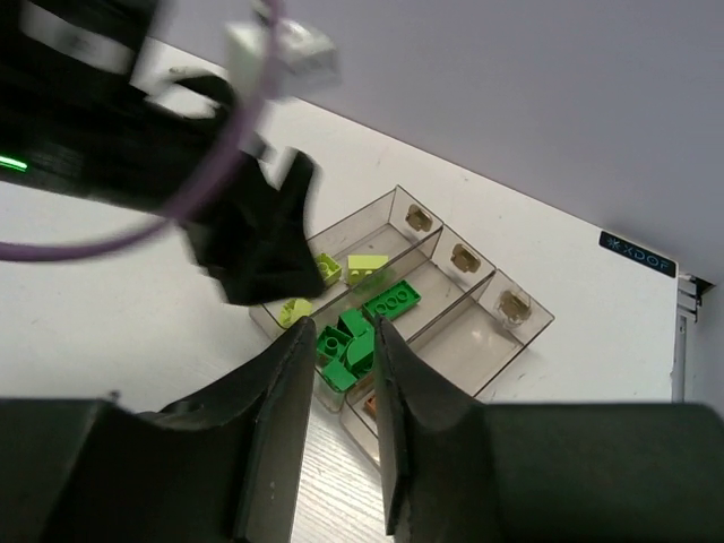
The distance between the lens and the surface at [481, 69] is 562 mm.
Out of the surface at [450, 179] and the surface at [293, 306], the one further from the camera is the surface at [450, 179].
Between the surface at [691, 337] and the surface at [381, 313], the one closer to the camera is the surface at [381, 313].
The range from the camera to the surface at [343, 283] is 527 mm.
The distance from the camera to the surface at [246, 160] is 249 mm.
